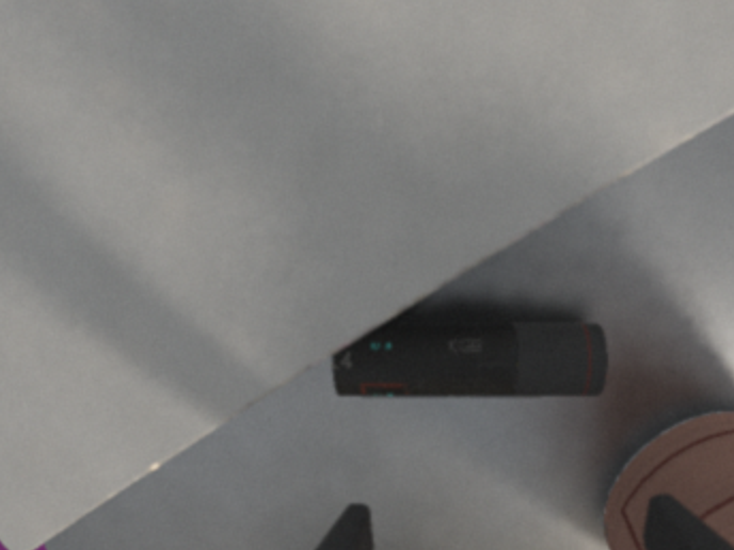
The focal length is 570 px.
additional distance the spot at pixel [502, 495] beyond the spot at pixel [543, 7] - 7.8cm
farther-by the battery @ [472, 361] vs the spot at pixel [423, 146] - 4.2cm
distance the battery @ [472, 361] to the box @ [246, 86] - 7.8cm
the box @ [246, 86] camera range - 8.6cm
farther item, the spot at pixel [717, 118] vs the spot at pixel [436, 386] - the spot at pixel [436, 386]
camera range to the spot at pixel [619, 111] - 8.0cm
